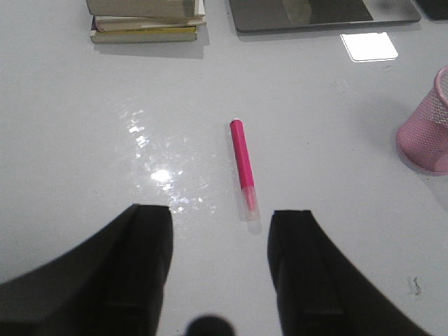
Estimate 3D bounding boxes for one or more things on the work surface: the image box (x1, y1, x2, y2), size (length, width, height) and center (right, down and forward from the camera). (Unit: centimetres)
1. pink marker: [230, 119, 260, 220], [12.1, 1.6, 1.6], [2.3, -0.1, 39.5] cm

